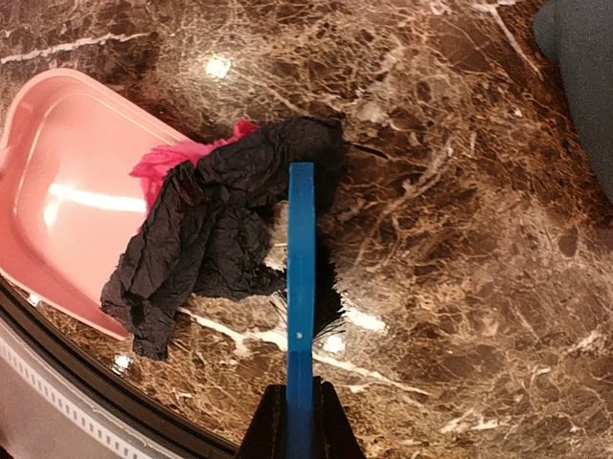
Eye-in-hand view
The depth of the spot at pixel [365, 70] is 0.143 m.
In this photo, of the spot at pixel [333, 336] and the spot at pixel [176, 234], the more distant one is the spot at pixel [333, 336].
From the lens, the spot at pixel [455, 107] is about 0.139 m away.
Of the spot at pixel [368, 412] and the spot at pixel [246, 221], the camera is closer to the spot at pixel [246, 221].
From the lens, the spot at pixel [564, 323] is about 0.151 m away.
Taking depth into account, the spot at pixel [368, 412] and the spot at pixel [176, 234] are 0.159 m apart.
The segment joining the spot at pixel [333, 336] and the spot at pixel [246, 221] has a length of 0.080 m.
